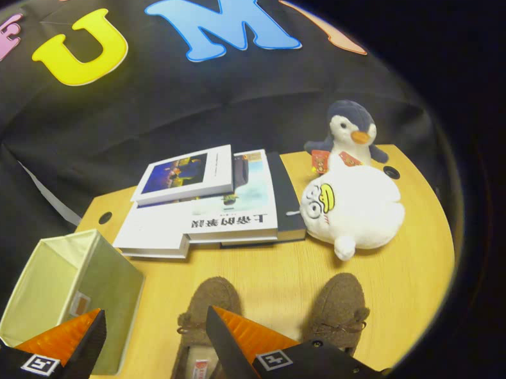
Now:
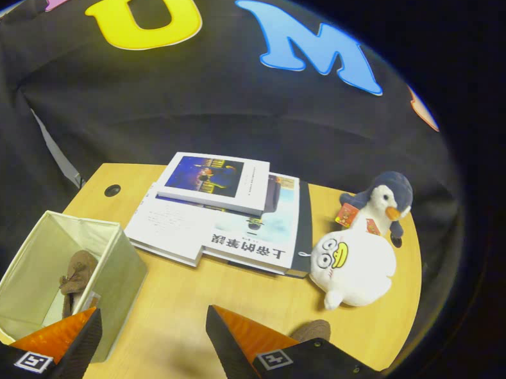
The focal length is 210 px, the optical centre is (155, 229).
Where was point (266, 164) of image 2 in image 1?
[227, 147]
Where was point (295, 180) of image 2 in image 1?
[261, 151]
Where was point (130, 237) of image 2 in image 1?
[119, 246]
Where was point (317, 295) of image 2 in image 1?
[327, 251]
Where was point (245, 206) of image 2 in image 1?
[214, 186]
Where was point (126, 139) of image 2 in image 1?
[107, 169]
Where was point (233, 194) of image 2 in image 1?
[200, 179]
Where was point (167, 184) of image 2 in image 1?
[143, 191]
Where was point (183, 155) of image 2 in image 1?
[154, 165]
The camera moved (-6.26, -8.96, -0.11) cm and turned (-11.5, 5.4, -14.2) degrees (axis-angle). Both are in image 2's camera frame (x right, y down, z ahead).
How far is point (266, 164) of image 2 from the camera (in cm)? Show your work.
In image 1: (227, 147)
Lens distortion: too large to triangulate
Estimated depth: about 40.4 cm
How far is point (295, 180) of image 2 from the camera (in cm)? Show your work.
In image 1: (261, 151)
Lens distortion: too large to triangulate
Estimated depth: about 38.9 cm
